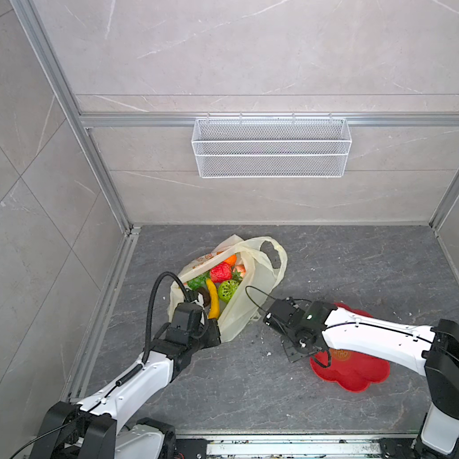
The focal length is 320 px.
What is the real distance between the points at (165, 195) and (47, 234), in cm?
40.8
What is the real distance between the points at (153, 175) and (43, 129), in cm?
33.7
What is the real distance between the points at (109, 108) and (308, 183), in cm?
64.7
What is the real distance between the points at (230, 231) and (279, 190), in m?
0.240
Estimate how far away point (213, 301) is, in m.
0.990
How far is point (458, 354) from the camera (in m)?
0.511
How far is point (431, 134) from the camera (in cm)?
99.0
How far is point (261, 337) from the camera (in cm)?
94.4
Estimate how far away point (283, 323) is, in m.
0.671
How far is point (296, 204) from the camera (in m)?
1.197
